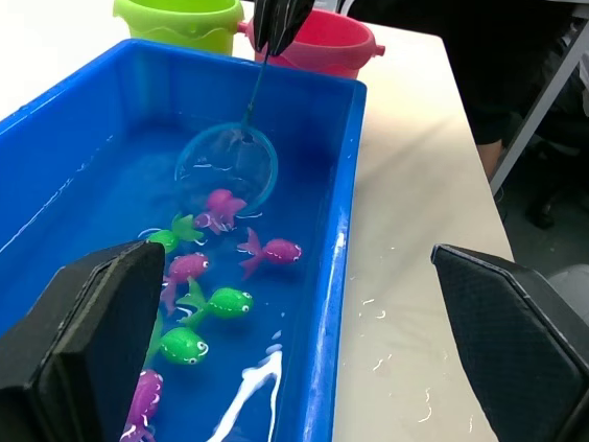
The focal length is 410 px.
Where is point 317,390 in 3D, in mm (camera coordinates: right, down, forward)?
(8, 56, 135)

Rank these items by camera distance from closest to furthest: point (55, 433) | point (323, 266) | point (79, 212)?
point (55, 433), point (323, 266), point (79, 212)

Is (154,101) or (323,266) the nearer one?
(323,266)

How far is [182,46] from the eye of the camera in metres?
0.319

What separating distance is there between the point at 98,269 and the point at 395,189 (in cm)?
32.1

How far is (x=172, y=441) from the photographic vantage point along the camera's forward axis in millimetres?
168

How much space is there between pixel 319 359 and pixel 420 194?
25.2 centimetres

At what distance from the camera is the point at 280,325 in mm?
218

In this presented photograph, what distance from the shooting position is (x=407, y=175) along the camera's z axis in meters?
0.387

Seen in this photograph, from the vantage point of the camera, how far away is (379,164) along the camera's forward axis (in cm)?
39.3

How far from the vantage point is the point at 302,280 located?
244 mm

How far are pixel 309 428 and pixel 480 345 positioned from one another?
0.070 meters

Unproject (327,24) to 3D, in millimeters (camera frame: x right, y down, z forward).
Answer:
(32, -193, 408)

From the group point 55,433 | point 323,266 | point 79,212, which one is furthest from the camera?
point 79,212

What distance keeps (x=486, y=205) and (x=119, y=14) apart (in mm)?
358

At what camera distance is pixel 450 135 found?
1.504 feet

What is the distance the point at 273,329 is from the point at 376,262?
10.0 centimetres

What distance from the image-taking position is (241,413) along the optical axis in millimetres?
181

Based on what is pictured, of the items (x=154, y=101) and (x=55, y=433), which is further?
(x=154, y=101)

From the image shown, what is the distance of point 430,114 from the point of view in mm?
493

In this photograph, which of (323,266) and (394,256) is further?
(394,256)

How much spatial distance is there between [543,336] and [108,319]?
0.066m

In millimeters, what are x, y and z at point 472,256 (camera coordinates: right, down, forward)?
(36, 7, 84)
